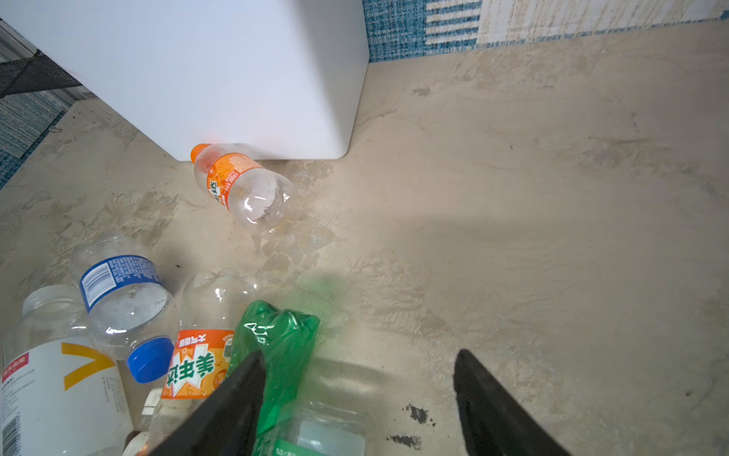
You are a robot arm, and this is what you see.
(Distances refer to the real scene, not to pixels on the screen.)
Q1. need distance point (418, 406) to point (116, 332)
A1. Just about 25.4 cm.

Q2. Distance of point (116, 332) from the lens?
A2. 21.7 cm from the camera.

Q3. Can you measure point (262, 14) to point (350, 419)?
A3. 28.3 cm or so.

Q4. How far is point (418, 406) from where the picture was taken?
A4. I'd say 18.9 cm.

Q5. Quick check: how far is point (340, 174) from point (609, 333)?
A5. ~26.6 cm

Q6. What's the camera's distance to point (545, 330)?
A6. It's 19.3 cm away.

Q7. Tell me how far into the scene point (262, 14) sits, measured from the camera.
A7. Point (262, 14) sits about 17.9 cm away.

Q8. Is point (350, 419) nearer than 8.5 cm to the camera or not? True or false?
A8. False

